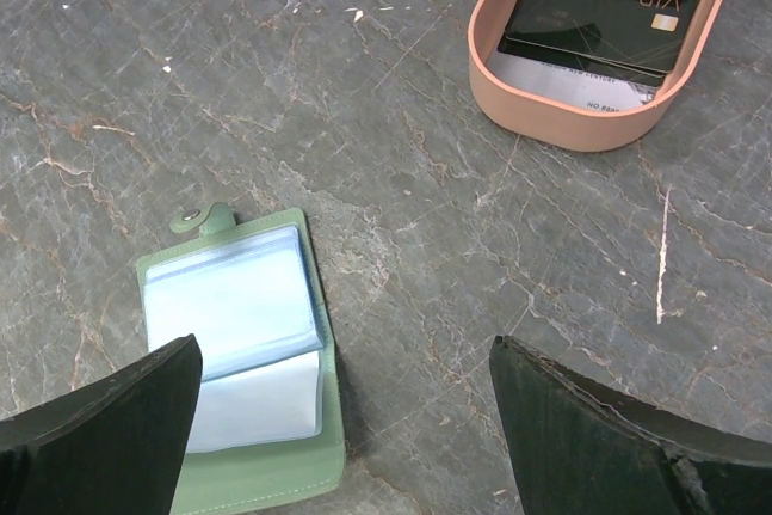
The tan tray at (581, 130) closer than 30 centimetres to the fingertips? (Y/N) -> Y
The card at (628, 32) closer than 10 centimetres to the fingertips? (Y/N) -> N
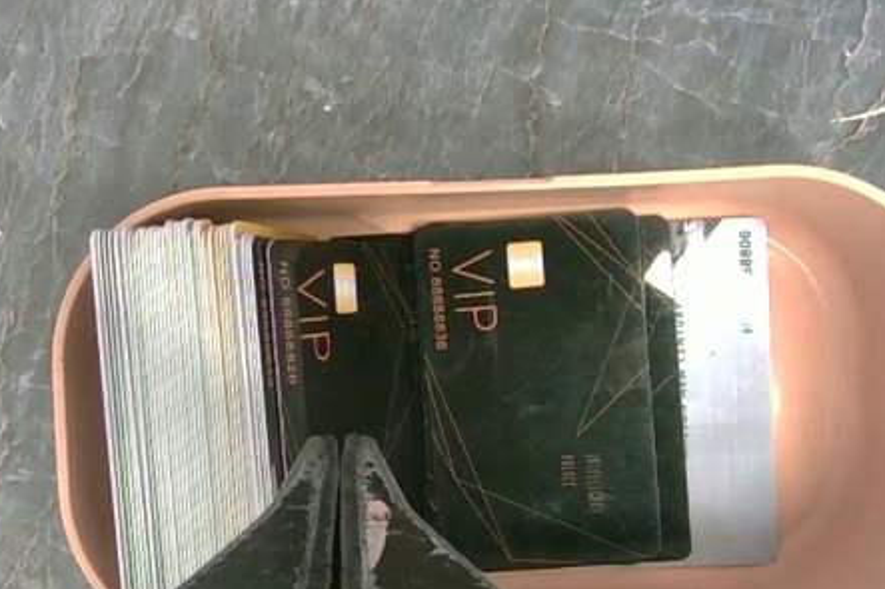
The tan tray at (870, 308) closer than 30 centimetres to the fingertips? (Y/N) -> Y
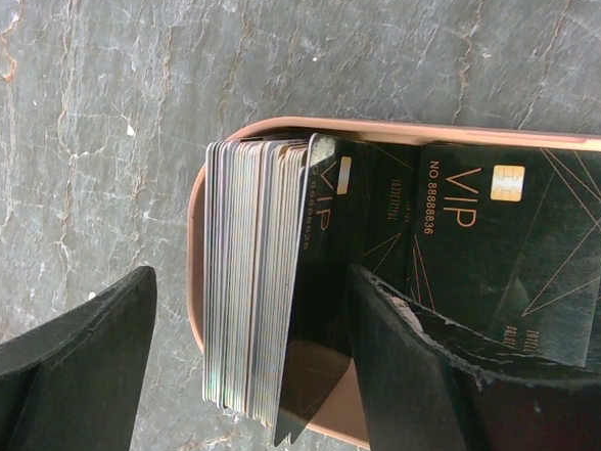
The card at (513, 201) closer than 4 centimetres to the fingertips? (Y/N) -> N
